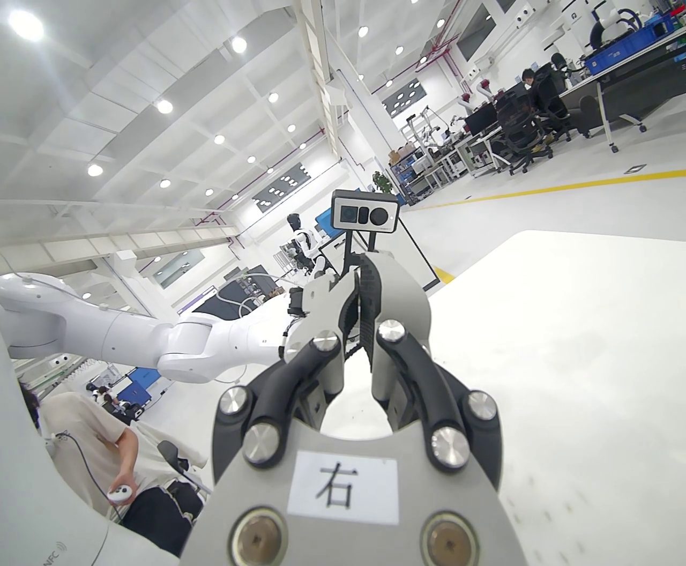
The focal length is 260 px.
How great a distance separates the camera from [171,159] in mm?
4273

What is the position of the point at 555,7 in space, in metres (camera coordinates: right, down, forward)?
(3.748, -4.767, 4.006)

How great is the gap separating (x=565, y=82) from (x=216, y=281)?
24.475ft

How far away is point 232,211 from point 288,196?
160.8cm

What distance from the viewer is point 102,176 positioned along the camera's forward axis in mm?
3474

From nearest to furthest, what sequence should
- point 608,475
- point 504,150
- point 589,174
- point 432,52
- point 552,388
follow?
1. point 608,475
2. point 552,388
3. point 589,174
4. point 504,150
5. point 432,52

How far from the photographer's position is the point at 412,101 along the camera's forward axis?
248.13 inches

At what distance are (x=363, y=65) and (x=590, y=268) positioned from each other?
21.190 ft

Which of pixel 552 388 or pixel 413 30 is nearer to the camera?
pixel 552 388

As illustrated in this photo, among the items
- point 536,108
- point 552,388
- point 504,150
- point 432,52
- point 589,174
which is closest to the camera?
point 552,388

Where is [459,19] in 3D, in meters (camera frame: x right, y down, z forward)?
(2.518, -5.691, 5.333)

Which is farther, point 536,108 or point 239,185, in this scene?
point 239,185

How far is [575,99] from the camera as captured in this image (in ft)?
9.841

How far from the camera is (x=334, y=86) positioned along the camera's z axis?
4.765 m

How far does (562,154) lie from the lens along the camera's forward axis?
3.118 metres

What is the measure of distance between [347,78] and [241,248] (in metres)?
4.447

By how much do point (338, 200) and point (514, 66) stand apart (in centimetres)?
729.0

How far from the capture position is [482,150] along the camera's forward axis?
4704 millimetres

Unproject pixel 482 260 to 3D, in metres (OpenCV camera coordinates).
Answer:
(0.327, -0.025, 0.611)

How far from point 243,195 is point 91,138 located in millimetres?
3720

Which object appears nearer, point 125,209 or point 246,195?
point 125,209

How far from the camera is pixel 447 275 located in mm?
2404

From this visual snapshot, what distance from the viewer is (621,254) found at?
1.139 feet
